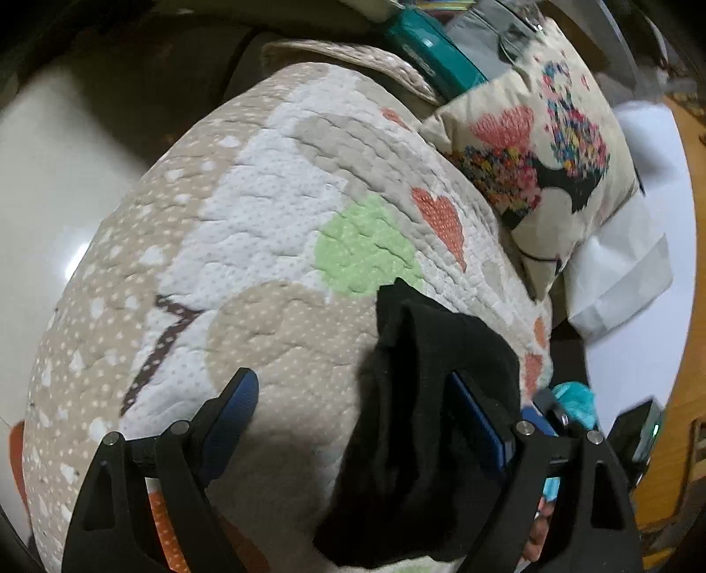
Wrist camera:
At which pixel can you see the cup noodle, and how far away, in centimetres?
No cup noodle visible.
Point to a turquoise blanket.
Not found.
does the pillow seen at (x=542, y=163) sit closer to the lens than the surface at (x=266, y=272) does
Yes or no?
No.
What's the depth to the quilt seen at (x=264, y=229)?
14.0 cm.
